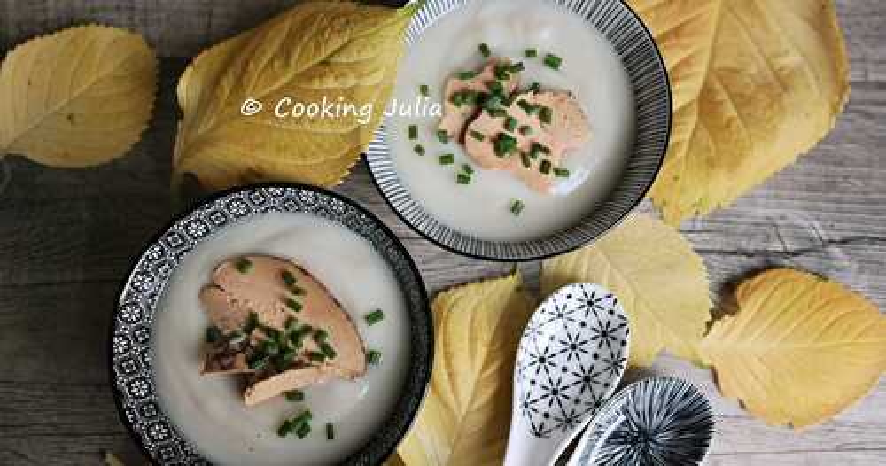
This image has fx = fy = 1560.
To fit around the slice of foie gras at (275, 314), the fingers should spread 0.05 m.
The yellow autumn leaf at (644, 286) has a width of 0.06 m.
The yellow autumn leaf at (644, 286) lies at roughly 0.64 m from the camera.
